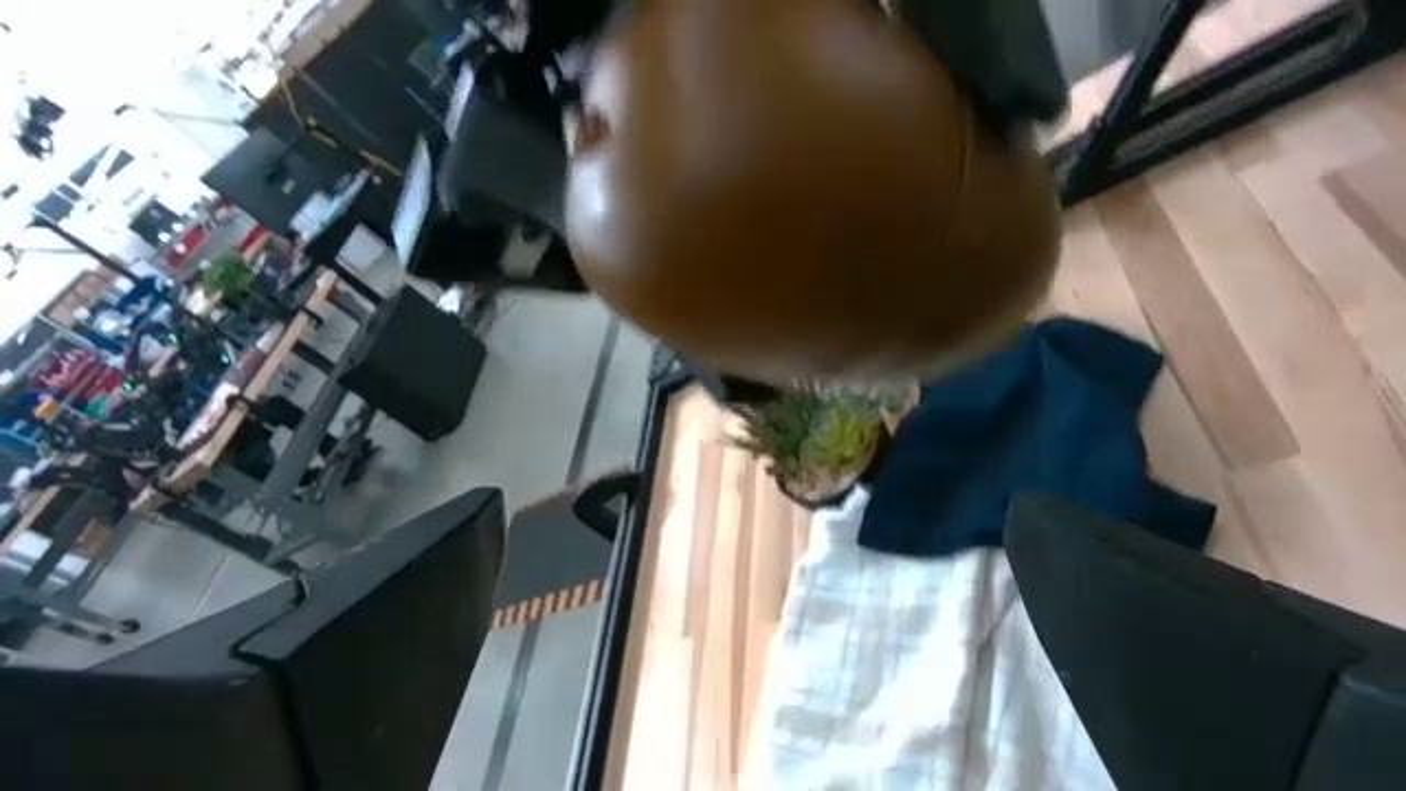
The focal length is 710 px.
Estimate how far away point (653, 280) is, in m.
0.077
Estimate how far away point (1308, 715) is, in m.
0.061
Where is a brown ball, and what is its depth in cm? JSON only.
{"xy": [813, 227], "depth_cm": 7.3}
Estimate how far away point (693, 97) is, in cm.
7.0
